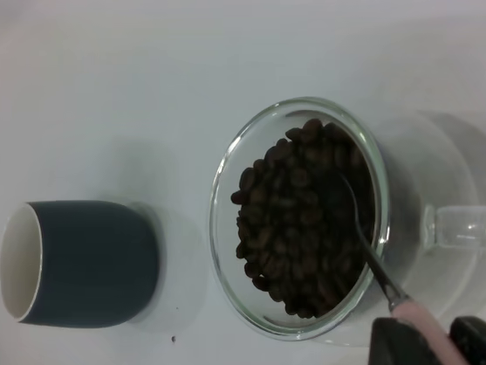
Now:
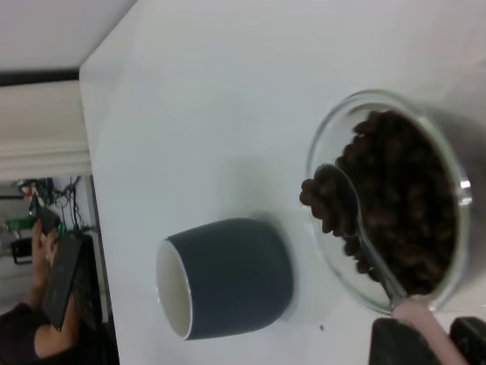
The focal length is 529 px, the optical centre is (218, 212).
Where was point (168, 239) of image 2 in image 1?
[31, 204]
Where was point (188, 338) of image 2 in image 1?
[23, 320]
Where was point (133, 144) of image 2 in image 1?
[11, 92]
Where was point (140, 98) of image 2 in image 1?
[34, 44]
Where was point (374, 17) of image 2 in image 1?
[319, 37]
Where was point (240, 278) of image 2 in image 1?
[102, 268]
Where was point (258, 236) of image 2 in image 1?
[134, 227]
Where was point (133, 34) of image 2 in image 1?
out of view
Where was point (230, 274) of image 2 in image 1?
[93, 261]
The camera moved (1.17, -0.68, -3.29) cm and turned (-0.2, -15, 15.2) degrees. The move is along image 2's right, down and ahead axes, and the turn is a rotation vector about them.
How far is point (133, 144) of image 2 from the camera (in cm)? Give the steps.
In image 1: (11, 92)
Lens distortion: small
Corrected for the turn = (11, 92) rotated by (0.2, 15, -15.2) degrees = (135, 135)
Parallax in y = 135 − 144 = -9 px, too small to triangulate
Estimated depth ≈ 72.1 cm
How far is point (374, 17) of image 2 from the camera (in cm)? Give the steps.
In image 1: (319, 37)
Lens distortion: small
Corrected for the turn = (319, 37) rotated by (0.2, 15, -15.2) degrees = (416, -20)
Parallax in x = 416 − 374 = 42 px
Pixels from centre = 416 − 218 = 198 px
Depth = (focal length × move right − pixels from centre × move ahead) / parallax = (529 × 1.17 − 198 × (-3.29)) / 42 = (618.93 − (-651.42)) / 42 = 1270.35 / 42 = 30.2 cm
